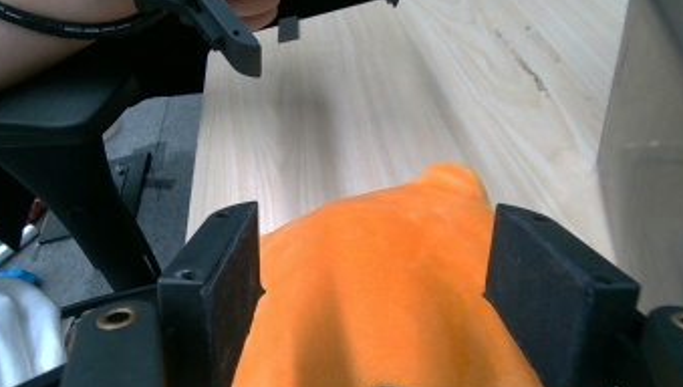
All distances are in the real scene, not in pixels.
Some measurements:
est. distance the spot at (135, 142) to the spot at (649, 132):
65.4 inches
front-most of the spot at (649, 132), the spot at (51, 385):
the spot at (51, 385)
farther of the spot at (379, 289) and the spot at (498, 29):
the spot at (498, 29)
the spot at (567, 162)-to-spot at (135, 142) depth gap:
51.6 inches
the spot at (37, 367) distance to camera:
11.9 inches
the spot at (51, 385) to the spot at (567, 162) dist:
10.9 inches
